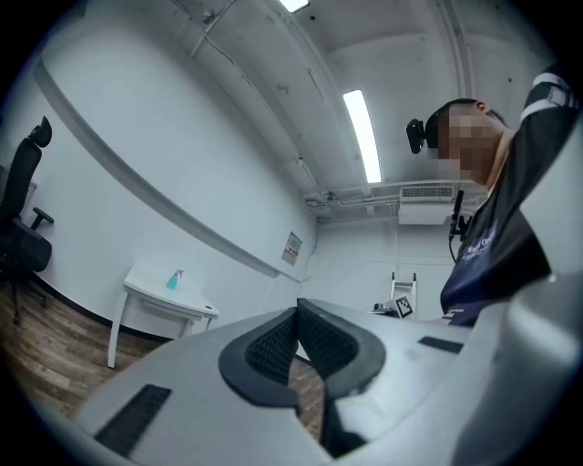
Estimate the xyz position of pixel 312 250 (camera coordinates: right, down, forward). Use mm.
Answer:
(447, 425, 3166)

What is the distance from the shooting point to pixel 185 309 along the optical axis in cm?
81.3

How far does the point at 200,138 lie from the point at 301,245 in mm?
2437

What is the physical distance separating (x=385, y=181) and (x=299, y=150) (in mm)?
1715

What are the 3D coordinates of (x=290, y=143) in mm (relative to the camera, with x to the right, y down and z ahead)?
(-53, -1316, 1817)

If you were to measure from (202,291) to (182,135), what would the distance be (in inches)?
70.36

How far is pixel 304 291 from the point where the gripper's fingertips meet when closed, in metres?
2.826

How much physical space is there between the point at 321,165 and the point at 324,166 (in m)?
0.069

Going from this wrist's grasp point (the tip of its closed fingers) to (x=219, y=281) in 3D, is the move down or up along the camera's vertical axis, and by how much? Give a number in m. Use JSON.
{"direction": "down", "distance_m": 0.581}

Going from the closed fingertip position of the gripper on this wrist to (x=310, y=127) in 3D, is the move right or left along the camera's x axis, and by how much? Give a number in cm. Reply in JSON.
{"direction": "right", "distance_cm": 24.2}

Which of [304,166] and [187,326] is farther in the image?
[304,166]

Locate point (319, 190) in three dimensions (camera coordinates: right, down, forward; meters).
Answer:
(0.475, -0.783, 2.476)

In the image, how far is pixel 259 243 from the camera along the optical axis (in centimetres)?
194.5

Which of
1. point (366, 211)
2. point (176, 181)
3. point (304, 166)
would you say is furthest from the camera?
point (366, 211)

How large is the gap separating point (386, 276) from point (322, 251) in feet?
4.548

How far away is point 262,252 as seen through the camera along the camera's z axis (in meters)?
2.004

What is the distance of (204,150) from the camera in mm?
1259

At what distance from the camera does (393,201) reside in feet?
7.171

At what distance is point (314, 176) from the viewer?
7.859 feet

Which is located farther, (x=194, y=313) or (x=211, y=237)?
(x=211, y=237)

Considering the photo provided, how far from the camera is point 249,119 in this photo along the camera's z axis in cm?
169.4

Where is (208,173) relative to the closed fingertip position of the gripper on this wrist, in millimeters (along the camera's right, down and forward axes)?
(-964, -717, 1216)

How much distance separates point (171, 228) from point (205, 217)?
38.8cm

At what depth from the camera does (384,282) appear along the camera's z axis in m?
2.035

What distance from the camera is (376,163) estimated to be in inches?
57.28

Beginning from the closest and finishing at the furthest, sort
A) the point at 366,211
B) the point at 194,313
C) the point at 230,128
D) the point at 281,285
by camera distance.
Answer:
1. the point at 194,313
2. the point at 230,128
3. the point at 281,285
4. the point at 366,211

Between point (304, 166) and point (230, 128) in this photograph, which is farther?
point (304, 166)
